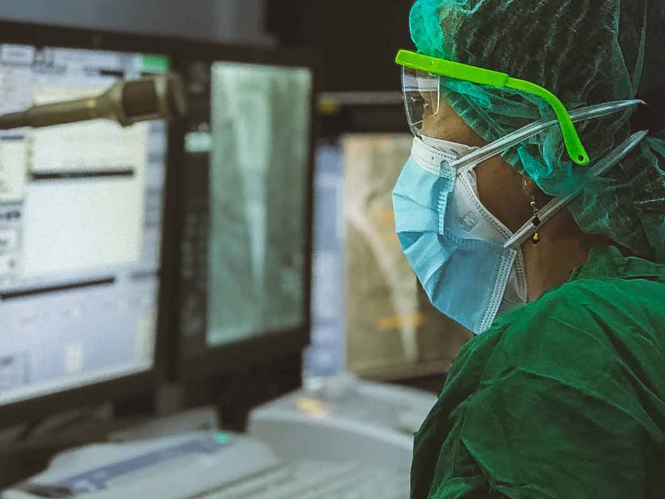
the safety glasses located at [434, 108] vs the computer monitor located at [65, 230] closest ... safety glasses
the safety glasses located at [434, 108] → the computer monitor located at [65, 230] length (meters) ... 0.429
